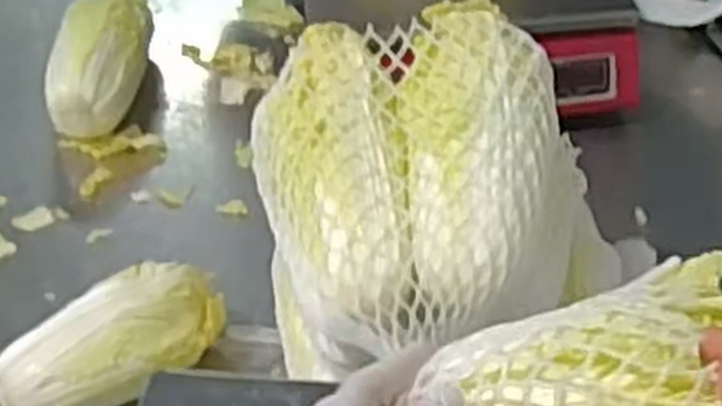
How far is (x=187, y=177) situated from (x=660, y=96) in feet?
1.538

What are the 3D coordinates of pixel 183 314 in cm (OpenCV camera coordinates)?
(-12.6, 7.9, 75.5)

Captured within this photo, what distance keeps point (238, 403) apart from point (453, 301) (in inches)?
5.12

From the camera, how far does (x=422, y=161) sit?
615 mm

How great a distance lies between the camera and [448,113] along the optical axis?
61.0 centimetres

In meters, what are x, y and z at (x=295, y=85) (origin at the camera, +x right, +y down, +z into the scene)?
(-0.040, -0.072, 0.651)

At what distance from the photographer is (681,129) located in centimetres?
102.3

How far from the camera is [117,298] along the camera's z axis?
2.440 feet

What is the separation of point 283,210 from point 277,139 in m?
0.045

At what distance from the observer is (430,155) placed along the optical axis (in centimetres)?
61.1

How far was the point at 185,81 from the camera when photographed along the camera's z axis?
41.49 inches

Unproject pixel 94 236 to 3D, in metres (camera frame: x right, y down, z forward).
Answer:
(-0.224, 0.028, 0.896)

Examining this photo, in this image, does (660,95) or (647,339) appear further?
(660,95)

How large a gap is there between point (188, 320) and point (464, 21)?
0.956ft

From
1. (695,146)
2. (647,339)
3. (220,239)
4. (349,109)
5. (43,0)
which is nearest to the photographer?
(647,339)

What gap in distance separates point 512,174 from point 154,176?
1.456ft

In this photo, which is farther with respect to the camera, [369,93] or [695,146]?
[695,146]

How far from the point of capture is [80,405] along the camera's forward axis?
0.721m

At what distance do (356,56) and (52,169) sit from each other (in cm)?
42.2

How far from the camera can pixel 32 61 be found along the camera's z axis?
41.53 inches

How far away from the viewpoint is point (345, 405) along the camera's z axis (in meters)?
0.441

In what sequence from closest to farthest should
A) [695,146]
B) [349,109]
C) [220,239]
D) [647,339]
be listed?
[647,339] → [349,109] → [220,239] → [695,146]
